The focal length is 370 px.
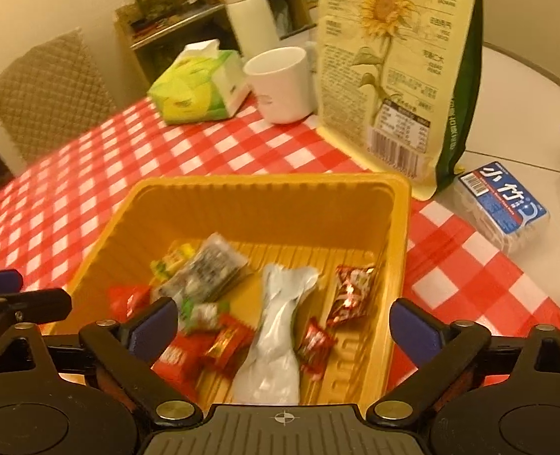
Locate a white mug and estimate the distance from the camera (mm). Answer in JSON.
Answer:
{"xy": [282, 85], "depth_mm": 447}

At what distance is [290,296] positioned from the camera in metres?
0.286

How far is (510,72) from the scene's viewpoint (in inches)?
17.84

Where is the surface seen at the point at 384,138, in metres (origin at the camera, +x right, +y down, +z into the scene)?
(0.104, -0.088, 0.353)

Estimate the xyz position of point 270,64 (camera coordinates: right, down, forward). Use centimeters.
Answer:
(-1.4, -22.8, 48.9)

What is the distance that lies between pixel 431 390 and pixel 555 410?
2.6 cm

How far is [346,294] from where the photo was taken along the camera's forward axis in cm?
27.8

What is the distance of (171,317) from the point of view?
124mm

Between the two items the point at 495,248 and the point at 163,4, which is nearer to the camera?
the point at 495,248

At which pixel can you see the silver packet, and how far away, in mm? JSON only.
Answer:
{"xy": [278, 337], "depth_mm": 264}

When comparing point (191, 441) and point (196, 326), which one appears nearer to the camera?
point (191, 441)

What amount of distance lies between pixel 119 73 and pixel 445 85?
144.3 centimetres

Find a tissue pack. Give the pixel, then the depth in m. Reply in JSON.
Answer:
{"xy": [200, 88], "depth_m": 0.517}

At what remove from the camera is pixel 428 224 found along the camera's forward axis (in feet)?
1.038

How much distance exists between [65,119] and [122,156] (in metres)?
0.841

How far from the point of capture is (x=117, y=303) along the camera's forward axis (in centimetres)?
30.1

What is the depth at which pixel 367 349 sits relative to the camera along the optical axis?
0.693 ft

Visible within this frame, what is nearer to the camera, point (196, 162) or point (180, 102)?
point (196, 162)

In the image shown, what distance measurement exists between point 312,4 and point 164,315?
4.293ft

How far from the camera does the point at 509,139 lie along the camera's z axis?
36.5 cm
